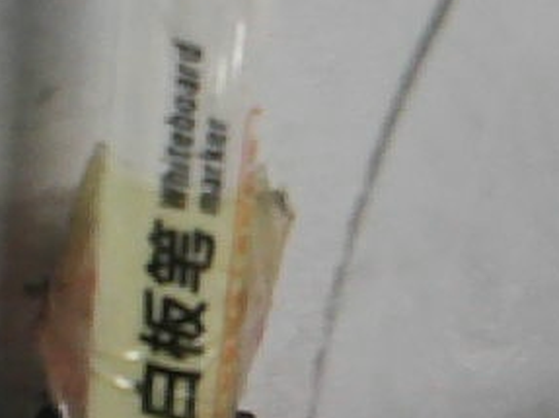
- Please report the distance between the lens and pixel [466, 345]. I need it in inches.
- ~7.0 in
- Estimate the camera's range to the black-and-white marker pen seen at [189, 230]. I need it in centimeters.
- ~9.4 cm
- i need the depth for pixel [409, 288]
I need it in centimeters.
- ~16.4 cm
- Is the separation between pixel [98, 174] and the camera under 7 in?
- Yes
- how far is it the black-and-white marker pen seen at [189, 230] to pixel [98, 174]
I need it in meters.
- ~0.017 m
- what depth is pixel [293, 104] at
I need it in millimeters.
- ~135 mm
